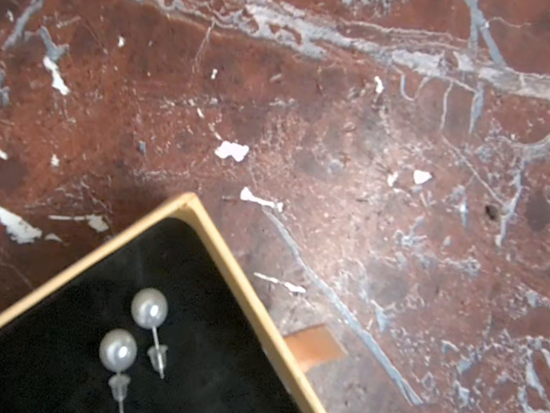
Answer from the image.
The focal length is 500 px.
Q: What's the range from the camera to the point at (244, 368)?
A: Maybe 11.4 cm.
Q: which one is more distant the point at (53, 38) or the point at (433, 40)
A: The point at (433, 40) is deeper.
Q: Is the point at (282, 111) or the point at (245, 340) the nearer one?
A: The nearer one is the point at (245, 340).
